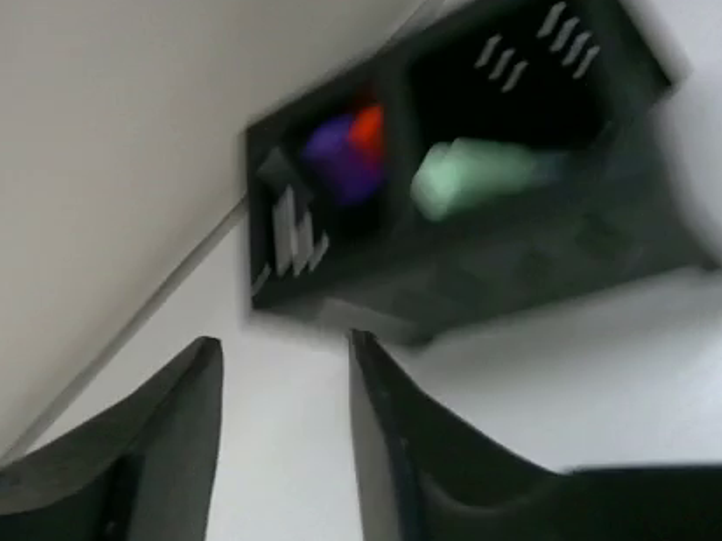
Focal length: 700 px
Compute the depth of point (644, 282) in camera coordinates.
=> about 12.8 inches
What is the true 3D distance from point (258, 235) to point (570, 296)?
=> about 5.9 inches
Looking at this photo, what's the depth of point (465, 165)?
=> about 10.6 inches
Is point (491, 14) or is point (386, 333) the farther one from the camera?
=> point (386, 333)
